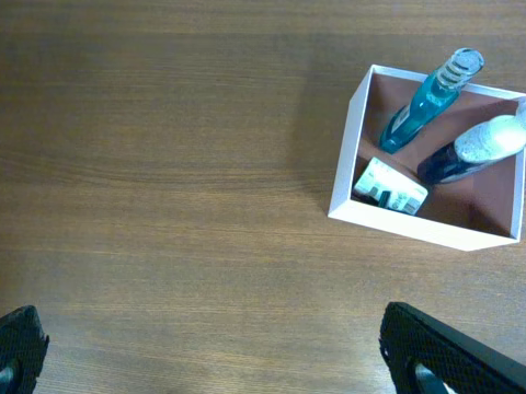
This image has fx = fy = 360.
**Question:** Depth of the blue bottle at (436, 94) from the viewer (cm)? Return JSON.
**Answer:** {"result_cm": 39.8}

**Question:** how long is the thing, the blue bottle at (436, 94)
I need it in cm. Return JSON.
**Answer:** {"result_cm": 17.3}

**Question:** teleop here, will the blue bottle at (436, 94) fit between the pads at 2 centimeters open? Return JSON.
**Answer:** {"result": false}

